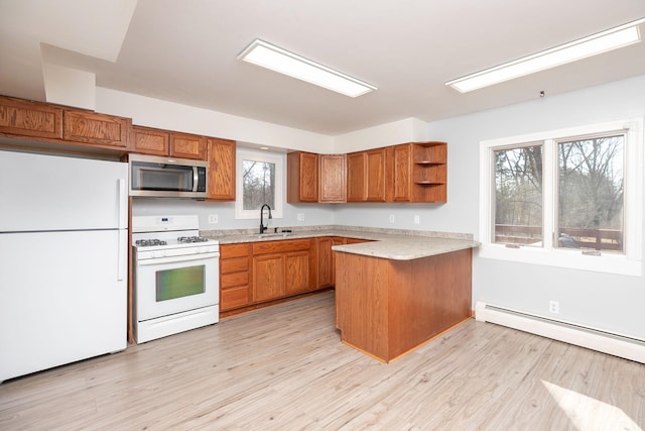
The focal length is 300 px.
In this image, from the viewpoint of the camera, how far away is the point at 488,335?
3170 mm

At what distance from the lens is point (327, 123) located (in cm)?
440

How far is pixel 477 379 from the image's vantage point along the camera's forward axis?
237 cm

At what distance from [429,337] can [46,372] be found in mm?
3363

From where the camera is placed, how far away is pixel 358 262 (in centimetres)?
285

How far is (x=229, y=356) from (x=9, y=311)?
1.65m

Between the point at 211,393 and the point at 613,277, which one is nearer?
the point at 211,393

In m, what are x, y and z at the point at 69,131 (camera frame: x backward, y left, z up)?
(-2.62, 2.19, 0.72)

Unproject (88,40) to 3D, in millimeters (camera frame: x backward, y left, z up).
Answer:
(-1740, 1347, 1003)

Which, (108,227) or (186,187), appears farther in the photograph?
(186,187)

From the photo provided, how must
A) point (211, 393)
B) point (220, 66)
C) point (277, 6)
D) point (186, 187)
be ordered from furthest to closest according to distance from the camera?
point (186, 187)
point (220, 66)
point (211, 393)
point (277, 6)

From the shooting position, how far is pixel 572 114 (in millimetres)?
3037

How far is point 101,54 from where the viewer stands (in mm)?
1900

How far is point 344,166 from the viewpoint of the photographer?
4.88 m

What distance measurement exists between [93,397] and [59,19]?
7.73 ft

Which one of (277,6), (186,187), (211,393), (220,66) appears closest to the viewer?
(277,6)

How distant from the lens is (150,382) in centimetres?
231

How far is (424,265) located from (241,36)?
2.52m

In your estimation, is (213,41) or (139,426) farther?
(213,41)

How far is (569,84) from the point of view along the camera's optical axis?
9.41 feet

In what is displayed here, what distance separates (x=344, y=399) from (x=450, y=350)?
127 centimetres

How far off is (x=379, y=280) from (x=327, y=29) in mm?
1979

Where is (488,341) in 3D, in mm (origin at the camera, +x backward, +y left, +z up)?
(-3023, -1656, -1258)
